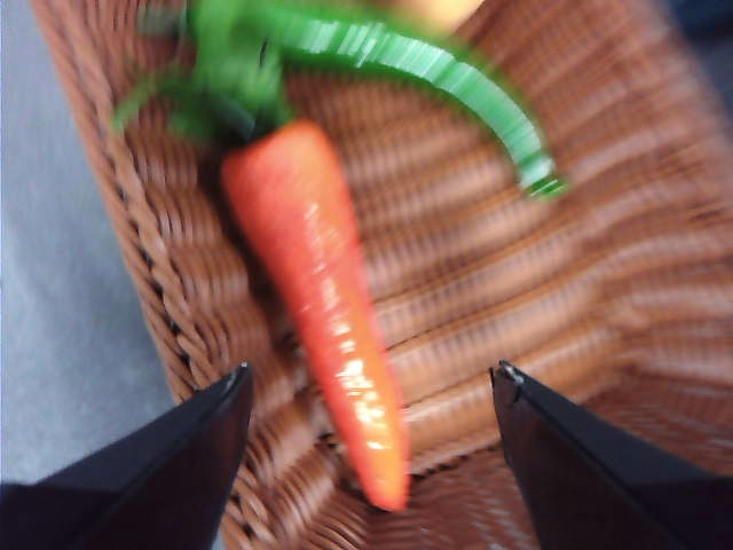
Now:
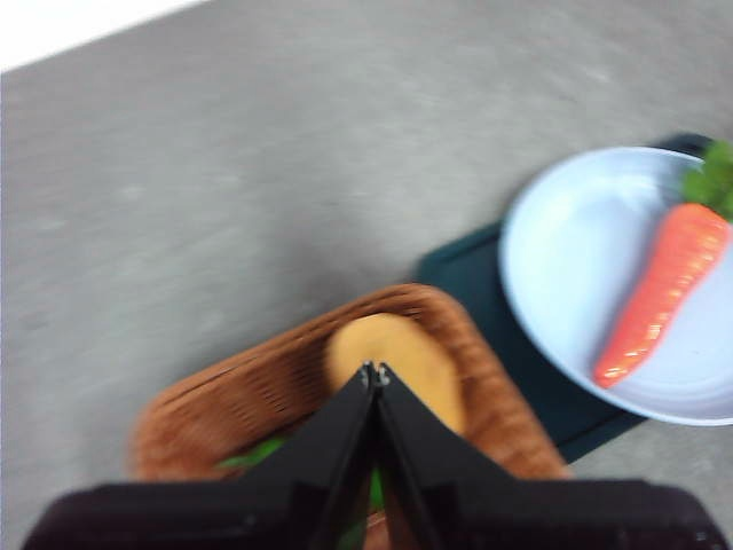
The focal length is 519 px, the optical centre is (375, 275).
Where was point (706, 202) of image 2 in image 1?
out of view
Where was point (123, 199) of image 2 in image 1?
out of view
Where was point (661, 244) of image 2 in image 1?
out of view
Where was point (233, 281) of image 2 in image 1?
out of view
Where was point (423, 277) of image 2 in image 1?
out of view
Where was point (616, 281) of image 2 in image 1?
out of view
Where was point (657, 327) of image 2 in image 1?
out of view
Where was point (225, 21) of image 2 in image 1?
out of view
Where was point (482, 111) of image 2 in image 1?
out of view
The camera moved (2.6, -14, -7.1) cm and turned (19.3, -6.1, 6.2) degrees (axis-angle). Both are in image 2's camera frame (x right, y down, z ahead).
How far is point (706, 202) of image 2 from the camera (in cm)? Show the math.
Same point in image 1: out of view, so can't triangulate
Estimated depth ≈ 35.3 cm
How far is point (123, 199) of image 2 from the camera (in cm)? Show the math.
Same point in image 1: out of view, so can't triangulate
Estimated depth ≈ 43.9 cm
